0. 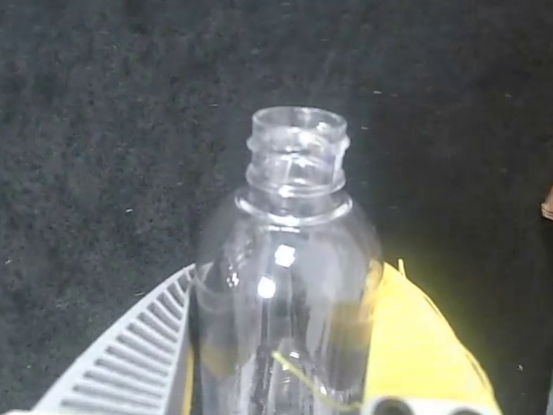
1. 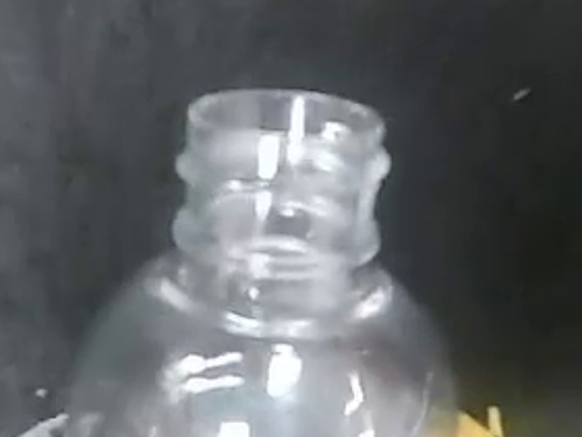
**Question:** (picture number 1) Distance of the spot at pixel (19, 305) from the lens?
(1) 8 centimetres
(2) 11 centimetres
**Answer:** (2)

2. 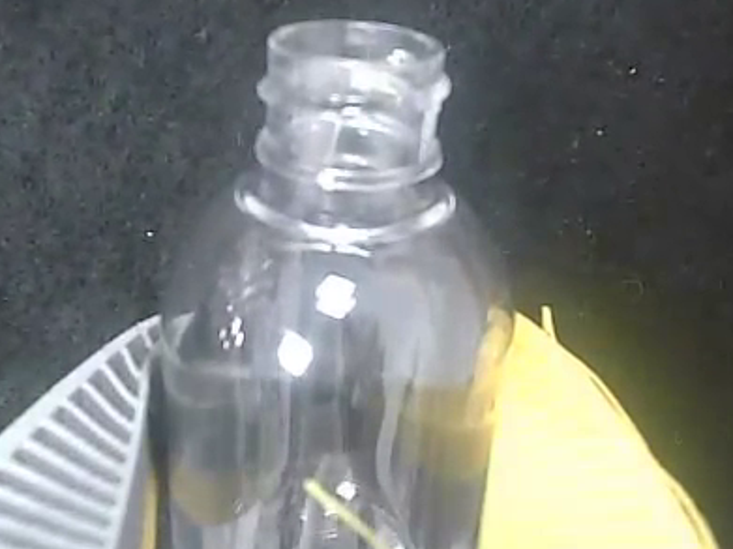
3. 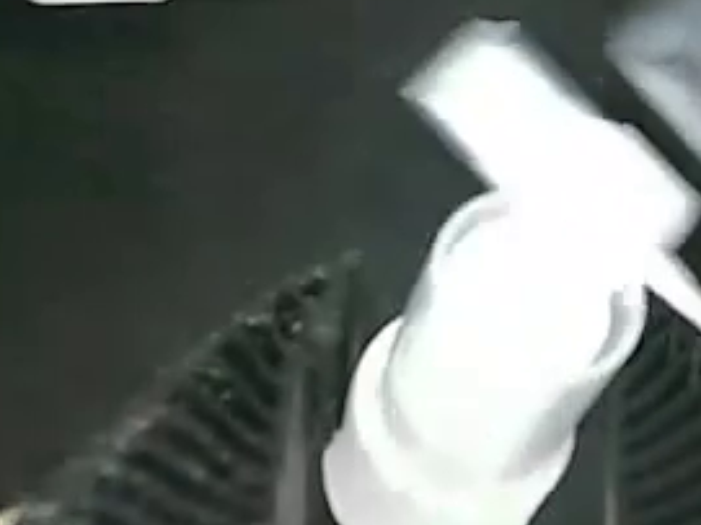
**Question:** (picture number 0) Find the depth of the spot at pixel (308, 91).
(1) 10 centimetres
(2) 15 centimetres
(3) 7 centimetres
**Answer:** (2)

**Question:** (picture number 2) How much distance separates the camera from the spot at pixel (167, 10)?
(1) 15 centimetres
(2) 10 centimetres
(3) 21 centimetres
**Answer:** (1)

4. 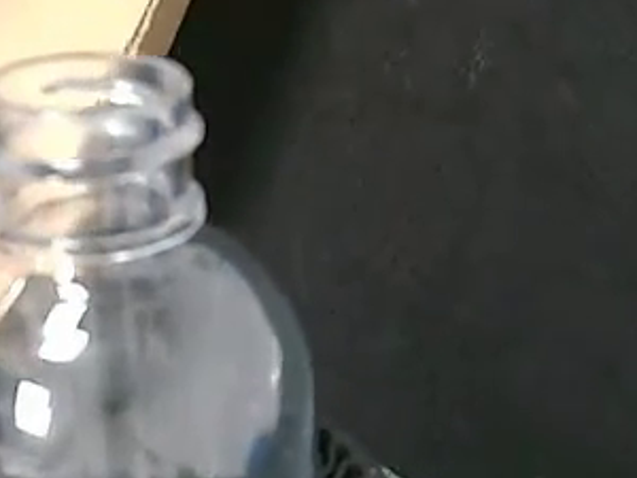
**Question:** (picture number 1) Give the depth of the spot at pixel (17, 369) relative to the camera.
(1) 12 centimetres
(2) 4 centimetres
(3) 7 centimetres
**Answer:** (1)

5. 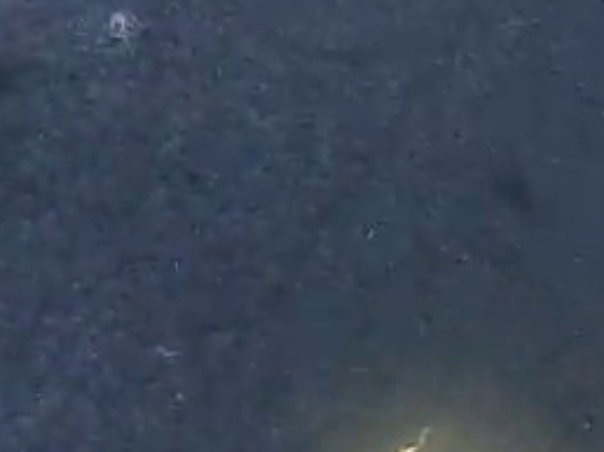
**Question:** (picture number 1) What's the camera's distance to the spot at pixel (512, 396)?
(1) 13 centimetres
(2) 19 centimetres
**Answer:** (1)

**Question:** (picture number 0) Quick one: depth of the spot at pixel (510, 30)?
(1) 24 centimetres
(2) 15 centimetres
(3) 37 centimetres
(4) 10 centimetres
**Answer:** (2)

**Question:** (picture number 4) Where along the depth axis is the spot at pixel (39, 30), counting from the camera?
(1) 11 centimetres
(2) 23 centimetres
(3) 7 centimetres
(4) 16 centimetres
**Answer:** (2)

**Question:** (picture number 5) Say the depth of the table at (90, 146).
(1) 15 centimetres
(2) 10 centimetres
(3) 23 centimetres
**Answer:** (3)

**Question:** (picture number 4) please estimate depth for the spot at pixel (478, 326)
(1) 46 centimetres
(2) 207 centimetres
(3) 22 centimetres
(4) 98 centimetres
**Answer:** (3)

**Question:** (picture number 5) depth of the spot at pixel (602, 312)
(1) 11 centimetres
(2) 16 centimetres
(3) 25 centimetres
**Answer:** (3)

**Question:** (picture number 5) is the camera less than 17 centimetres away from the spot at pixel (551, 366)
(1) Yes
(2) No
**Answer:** (2)

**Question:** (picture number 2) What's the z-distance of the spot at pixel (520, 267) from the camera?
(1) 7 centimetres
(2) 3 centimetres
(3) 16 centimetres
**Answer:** (3)

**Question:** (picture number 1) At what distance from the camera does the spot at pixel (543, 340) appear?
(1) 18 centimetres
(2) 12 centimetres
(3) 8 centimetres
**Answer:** (2)

